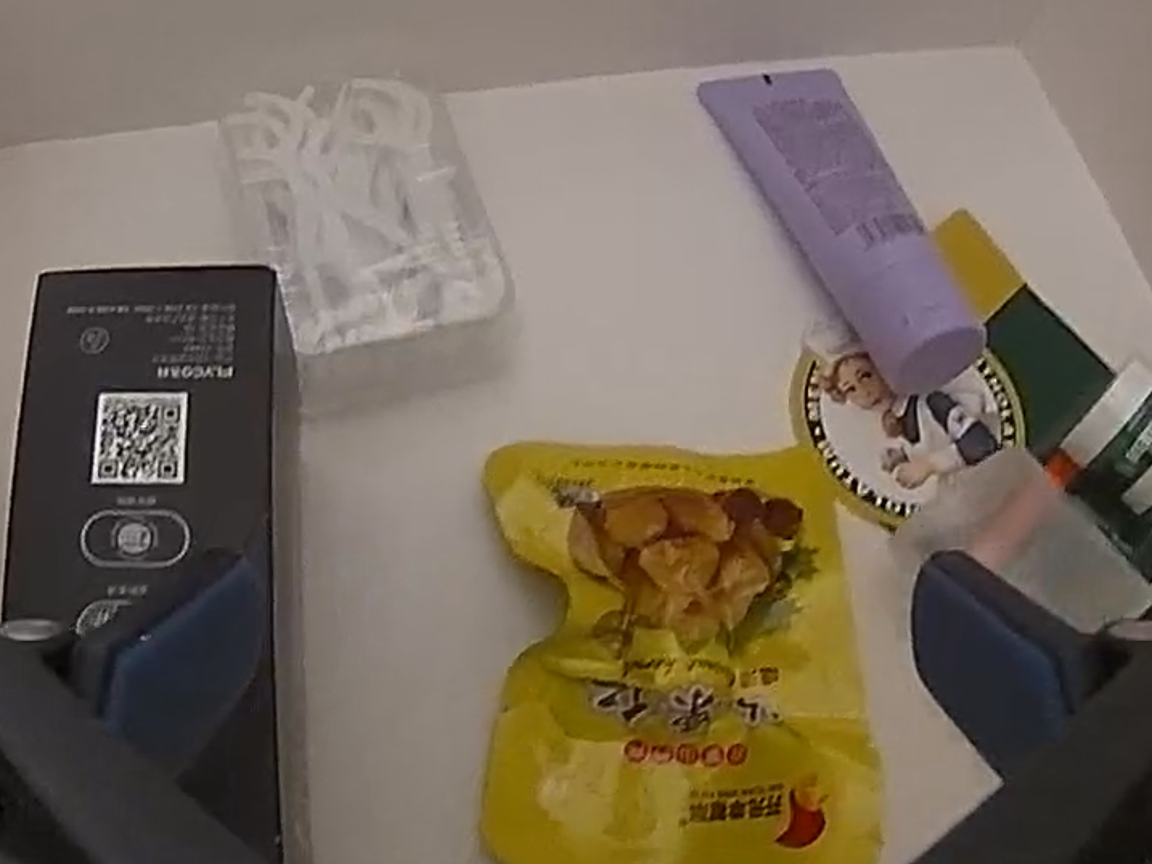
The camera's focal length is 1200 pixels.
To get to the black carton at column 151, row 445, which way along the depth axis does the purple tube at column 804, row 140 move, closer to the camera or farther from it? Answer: closer
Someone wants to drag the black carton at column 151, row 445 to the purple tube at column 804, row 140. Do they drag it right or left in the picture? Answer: right
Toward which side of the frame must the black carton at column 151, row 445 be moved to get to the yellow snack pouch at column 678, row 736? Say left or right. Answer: right
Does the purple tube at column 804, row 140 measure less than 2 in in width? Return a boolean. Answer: true
